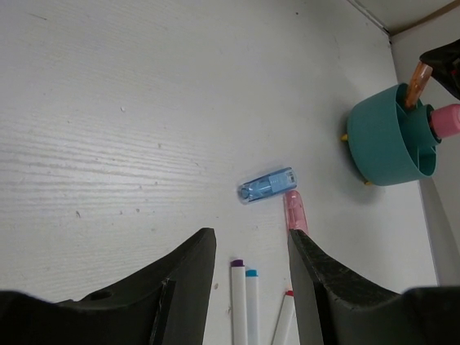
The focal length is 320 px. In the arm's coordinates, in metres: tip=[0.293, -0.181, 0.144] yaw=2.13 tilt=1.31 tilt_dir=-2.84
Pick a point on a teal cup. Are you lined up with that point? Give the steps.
Teal cup: at (392, 142)
Going straight down, the gripper lands at: (133, 262)
Gap right in the image ≈ 0.301 m
Gap up in the image ≈ 0.179 m
Image right, in the arm's axes = (cos(yaw), sin(yaw)) = (cos(2.13), sin(2.13)) = (-0.531, 0.848)
Image up, in the arm's axes = (-sin(yaw), cos(yaw)) = (-0.848, -0.531)
Move = gap right × image right + gap up × image up = 0.301 × (-0.531, 0.848) + 0.179 × (-0.848, -0.531) = (-0.312, 0.160) m
New position = tip + move = (0.293, -0.181) + (-0.312, 0.160) = (-0.019, -0.021) m
Length of the move = √((-0.312)² + 0.160²) = 0.351 m
Lined up (within 0.02 m)? 0.351 ≥ 0.02, so no
